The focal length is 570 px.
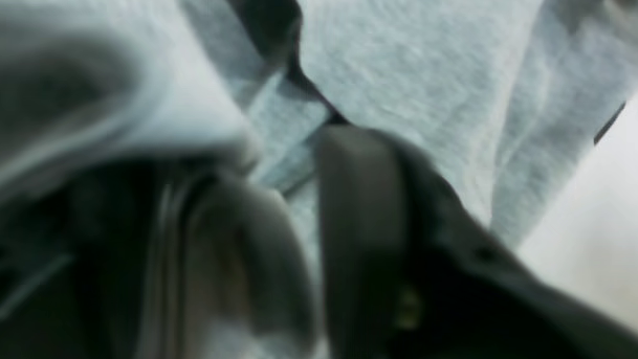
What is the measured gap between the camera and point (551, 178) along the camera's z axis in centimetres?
26.0

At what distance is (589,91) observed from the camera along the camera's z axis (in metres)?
0.28

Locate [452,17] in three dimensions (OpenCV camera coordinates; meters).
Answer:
(0.051, -0.063, 0.232)

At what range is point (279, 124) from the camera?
171mm

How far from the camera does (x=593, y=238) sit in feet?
0.94

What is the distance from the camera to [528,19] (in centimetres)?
25.7

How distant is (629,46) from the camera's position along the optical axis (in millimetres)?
308

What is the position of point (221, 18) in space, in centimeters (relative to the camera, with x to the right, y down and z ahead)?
(-3.2, -5.2, 18.2)

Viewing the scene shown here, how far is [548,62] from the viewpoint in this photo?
0.28 meters

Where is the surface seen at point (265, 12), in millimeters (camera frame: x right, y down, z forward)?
(-18, -54, 186)

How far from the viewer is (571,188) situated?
28.0cm

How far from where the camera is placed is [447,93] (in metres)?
0.22
